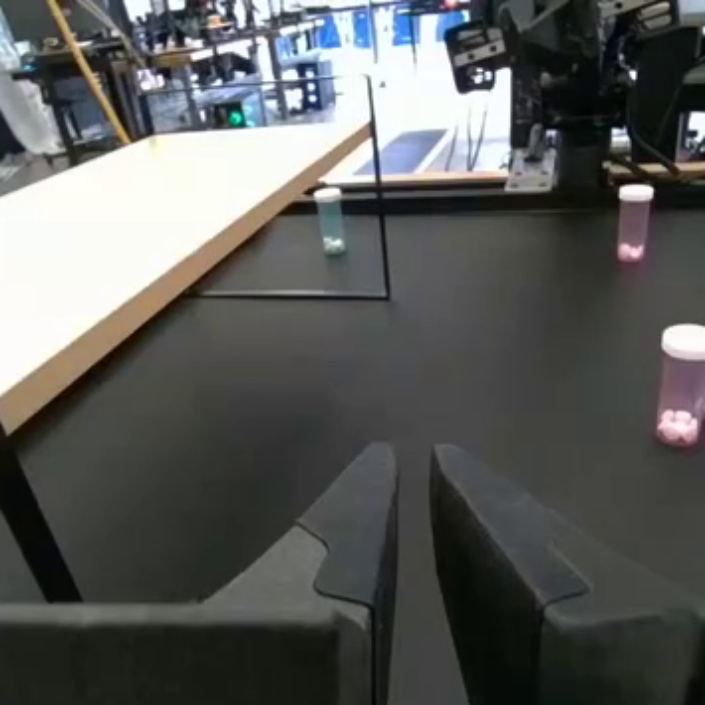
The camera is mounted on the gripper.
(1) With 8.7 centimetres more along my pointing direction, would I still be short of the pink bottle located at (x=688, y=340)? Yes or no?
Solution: Yes.
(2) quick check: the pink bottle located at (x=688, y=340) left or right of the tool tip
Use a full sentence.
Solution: To center on the pink bottle located at (x=688, y=340), the arm must translate right.
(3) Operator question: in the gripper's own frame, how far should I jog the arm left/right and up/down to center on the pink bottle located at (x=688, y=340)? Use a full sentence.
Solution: To line the gripper up with the pink bottle located at (x=688, y=340) in its own frame, it should move 15.5 centimetres to the right and 4.4 centimetres down.
